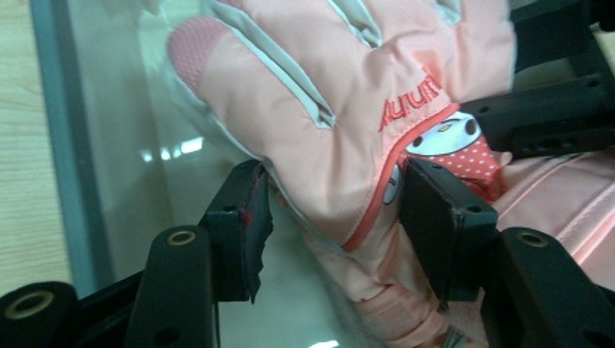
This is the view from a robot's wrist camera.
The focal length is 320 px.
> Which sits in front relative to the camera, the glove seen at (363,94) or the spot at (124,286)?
the spot at (124,286)
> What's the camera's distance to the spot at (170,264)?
I'd estimate 5.8 centimeters.
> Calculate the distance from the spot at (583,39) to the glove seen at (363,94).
Around 9.2 centimeters, point to point.
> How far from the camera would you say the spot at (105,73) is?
16.0 centimeters or so.
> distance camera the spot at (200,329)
Depth: 4.6 centimeters.
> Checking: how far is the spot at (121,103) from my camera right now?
15.8 centimeters or so.
